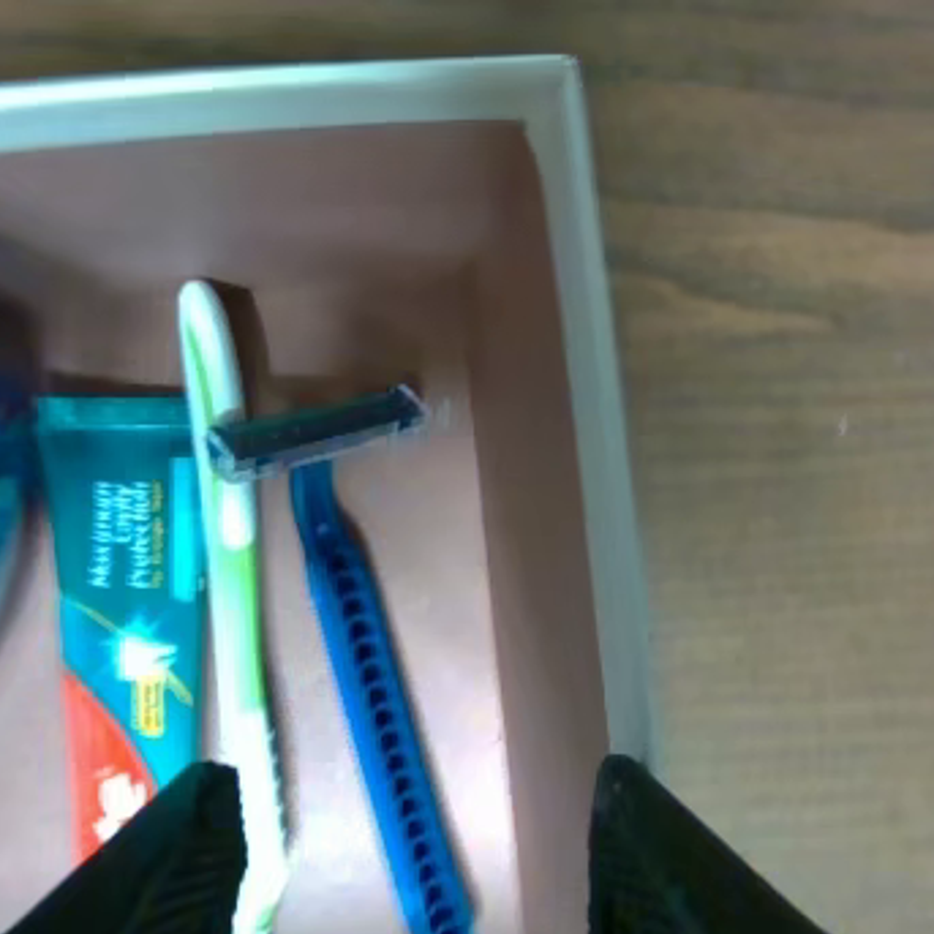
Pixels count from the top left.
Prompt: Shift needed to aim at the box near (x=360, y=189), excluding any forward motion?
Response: That's 0.4 cm to the left and 5.6 cm up.

